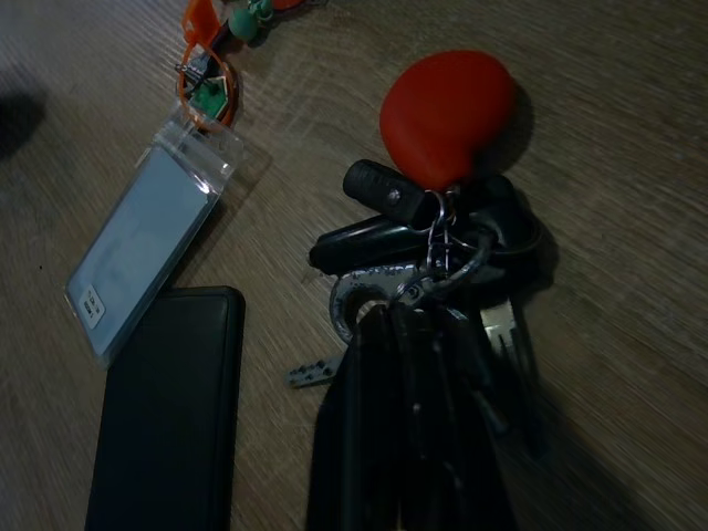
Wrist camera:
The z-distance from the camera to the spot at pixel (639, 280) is 10.0 cm.
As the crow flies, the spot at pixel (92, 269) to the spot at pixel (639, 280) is 19.2 cm.
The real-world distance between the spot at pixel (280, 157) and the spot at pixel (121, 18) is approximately 14.3 cm.
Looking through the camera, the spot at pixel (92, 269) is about 18.2 cm away.
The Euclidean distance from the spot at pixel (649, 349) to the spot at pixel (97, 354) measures 17.9 cm.
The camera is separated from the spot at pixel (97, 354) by 16.9 cm.
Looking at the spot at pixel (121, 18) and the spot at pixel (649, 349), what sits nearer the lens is the spot at pixel (649, 349).
